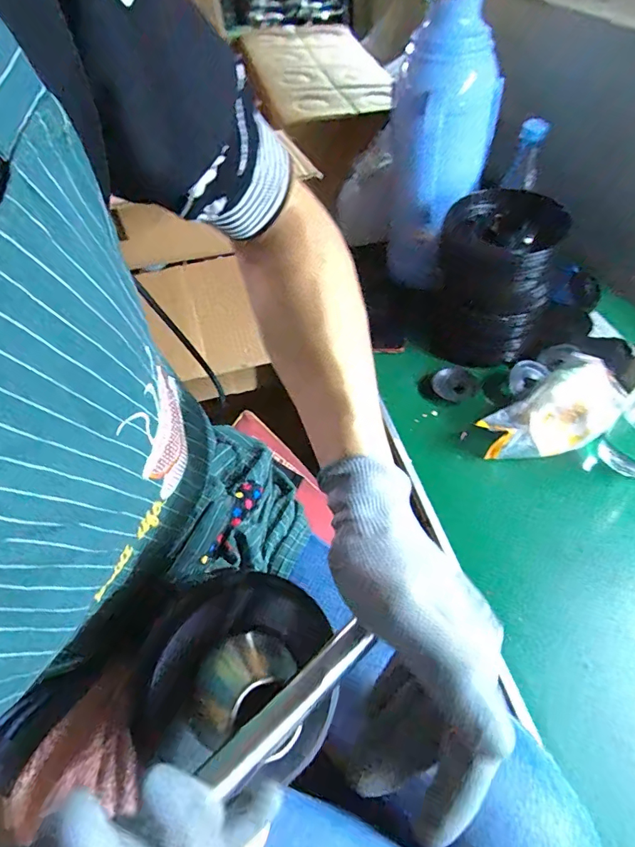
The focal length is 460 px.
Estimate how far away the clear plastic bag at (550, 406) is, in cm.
55.3
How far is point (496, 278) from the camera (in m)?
0.543
